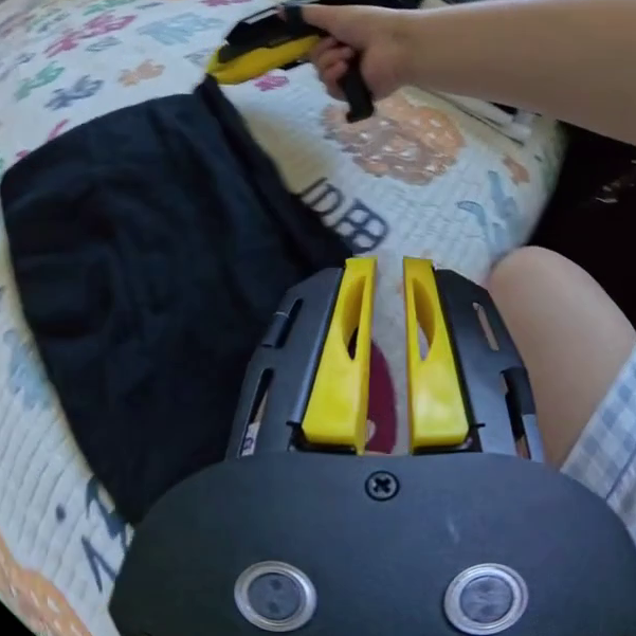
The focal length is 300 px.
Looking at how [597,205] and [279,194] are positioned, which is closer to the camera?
[279,194]

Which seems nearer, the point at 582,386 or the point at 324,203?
the point at 582,386

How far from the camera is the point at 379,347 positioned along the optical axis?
23.6 cm

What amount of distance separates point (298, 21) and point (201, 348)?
274mm

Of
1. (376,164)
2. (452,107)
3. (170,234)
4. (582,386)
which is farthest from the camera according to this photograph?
(452,107)

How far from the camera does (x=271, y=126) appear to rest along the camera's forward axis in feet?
0.955

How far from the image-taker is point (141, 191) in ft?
0.753

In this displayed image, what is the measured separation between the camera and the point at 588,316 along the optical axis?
0.187 meters

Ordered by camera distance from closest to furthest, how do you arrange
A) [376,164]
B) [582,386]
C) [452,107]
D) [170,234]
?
[582,386] → [170,234] → [376,164] → [452,107]

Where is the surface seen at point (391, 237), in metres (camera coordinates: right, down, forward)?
(0.066, -0.073, 0.261)

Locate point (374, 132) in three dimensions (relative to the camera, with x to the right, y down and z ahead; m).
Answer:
(0.061, -0.223, 0.309)

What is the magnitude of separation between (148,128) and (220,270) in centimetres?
18.7

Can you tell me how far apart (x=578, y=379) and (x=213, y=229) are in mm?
317

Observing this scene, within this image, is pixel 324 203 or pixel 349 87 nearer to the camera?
pixel 349 87

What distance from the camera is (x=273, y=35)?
0.609 ft

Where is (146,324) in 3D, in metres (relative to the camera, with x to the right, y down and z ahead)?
(-0.128, 0.010, 0.209)

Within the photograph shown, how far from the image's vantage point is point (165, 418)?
193 millimetres

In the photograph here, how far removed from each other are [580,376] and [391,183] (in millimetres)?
259

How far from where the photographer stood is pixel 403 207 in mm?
275

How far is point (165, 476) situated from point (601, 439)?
301mm

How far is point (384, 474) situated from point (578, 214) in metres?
0.617

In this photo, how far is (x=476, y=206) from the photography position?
0.961 feet

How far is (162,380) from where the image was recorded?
0.656ft
